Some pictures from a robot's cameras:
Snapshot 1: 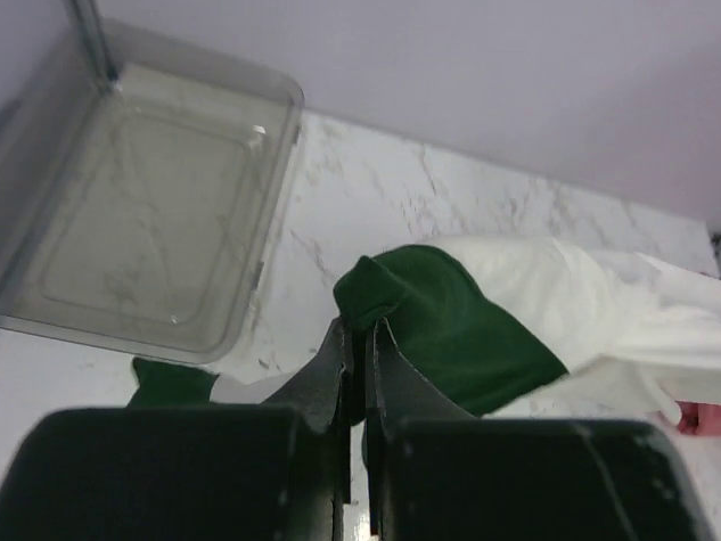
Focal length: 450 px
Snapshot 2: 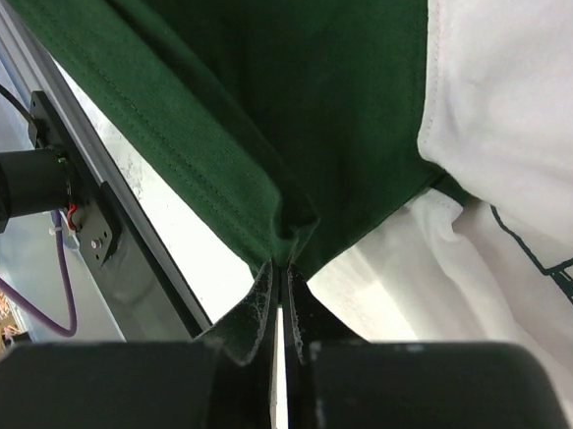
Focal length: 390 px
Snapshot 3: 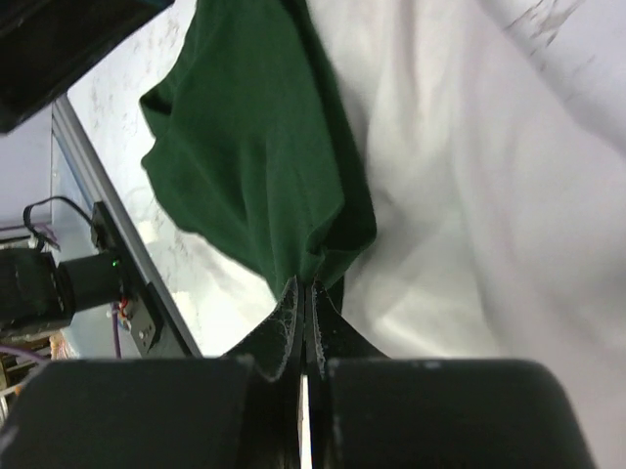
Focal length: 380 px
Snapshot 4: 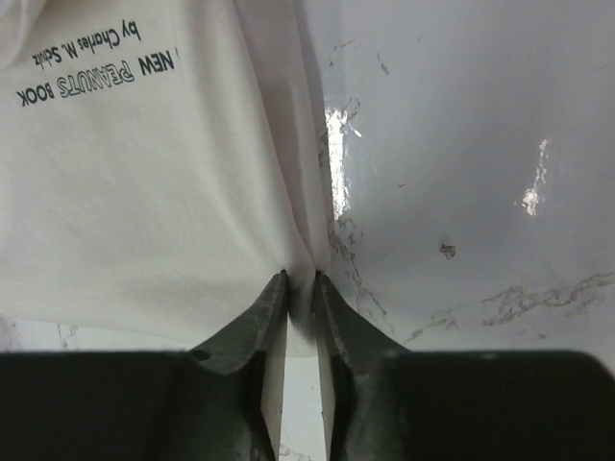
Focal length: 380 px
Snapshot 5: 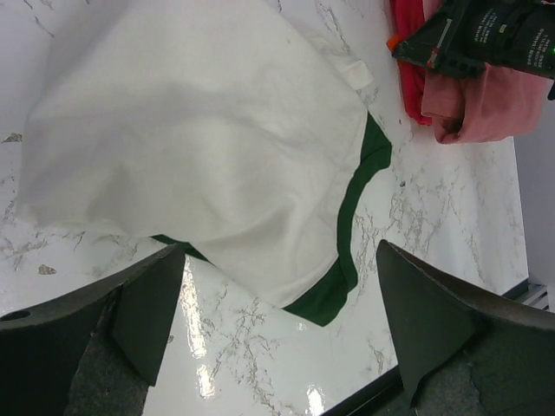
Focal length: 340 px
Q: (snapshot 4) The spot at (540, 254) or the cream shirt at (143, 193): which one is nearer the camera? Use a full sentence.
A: Comparing the spot at (540, 254) and the cream shirt at (143, 193), the smaller distance from the camera belongs to the spot at (540, 254).
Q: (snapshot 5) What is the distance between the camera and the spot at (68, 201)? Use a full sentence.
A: Along the camera's viewing axis, the spot at (68, 201) is 202 millimeters out.
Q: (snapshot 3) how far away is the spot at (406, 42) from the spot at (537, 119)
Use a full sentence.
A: The spot at (537, 119) and the spot at (406, 42) are 57 millimeters apart.
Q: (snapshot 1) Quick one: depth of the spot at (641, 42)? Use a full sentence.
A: The depth of the spot at (641, 42) is 568 millimeters.
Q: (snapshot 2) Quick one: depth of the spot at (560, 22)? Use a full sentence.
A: The camera is separated from the spot at (560, 22) by 121 millimeters.
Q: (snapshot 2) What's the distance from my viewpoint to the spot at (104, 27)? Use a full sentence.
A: The spot at (104, 27) has a depth from the camera of 168 millimeters.
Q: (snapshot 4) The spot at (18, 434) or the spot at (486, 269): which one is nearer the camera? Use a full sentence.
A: Between the spot at (18, 434) and the spot at (486, 269), the one that comes first in depth is the spot at (18, 434).
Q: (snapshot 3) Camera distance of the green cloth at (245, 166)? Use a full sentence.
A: The green cloth at (245, 166) sits 237 millimeters from the camera.
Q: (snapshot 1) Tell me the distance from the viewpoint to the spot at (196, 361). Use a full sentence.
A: The camera sees the spot at (196, 361) at a depth of 523 millimeters.
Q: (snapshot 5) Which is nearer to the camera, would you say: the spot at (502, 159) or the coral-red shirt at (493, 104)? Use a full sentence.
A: Of the spot at (502, 159) and the coral-red shirt at (493, 104), the shallower in depth is the coral-red shirt at (493, 104).
